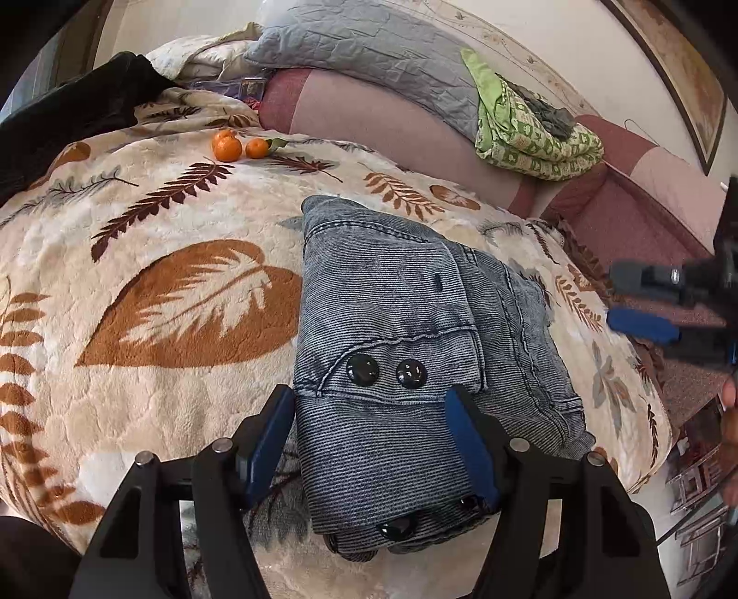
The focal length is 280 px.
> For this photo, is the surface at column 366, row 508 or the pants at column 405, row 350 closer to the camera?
surface at column 366, row 508
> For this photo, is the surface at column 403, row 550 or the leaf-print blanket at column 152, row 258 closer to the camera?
surface at column 403, row 550
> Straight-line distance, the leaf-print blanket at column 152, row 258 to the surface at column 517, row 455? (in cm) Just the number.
23.1
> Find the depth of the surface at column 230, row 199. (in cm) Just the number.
24.5
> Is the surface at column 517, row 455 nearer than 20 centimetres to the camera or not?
yes
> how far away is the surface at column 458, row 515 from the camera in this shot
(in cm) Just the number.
8.8
